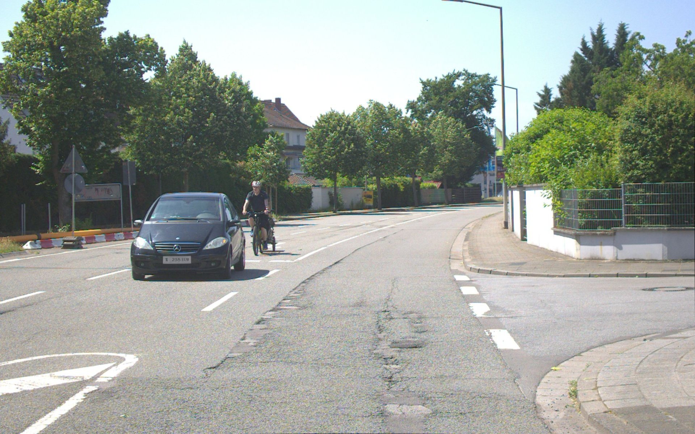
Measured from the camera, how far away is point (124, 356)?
1180 cm

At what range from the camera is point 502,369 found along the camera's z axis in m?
11.1

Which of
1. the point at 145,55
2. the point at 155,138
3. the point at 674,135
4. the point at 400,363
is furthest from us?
the point at 155,138

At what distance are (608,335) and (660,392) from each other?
4.05 m

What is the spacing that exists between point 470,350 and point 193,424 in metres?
4.30

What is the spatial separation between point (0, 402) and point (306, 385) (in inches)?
95.3

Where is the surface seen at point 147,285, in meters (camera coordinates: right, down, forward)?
(-3.28, 1.20, 20.56)

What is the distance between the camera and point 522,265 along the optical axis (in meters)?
24.8

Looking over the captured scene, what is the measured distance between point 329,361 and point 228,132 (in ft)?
166

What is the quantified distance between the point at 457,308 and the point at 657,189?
949 centimetres

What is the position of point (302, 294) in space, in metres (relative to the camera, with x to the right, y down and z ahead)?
(-0.66, 1.24, 18.83)

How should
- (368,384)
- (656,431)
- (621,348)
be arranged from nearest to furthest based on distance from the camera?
1. (656,431)
2. (368,384)
3. (621,348)

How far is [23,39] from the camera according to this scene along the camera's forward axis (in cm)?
5132

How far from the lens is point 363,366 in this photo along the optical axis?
37.1 feet

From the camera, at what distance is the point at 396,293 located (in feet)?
61.4

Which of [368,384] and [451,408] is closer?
[451,408]

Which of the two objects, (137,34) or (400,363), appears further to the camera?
(137,34)

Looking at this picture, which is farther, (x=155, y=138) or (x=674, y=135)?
(x=155, y=138)

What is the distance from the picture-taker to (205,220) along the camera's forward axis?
22531mm

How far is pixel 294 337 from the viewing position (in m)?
13.2

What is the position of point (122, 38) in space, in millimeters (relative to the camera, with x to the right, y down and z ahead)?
(-9820, -7595, 54579)

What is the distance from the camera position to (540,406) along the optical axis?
921cm

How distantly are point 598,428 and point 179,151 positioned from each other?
181 ft
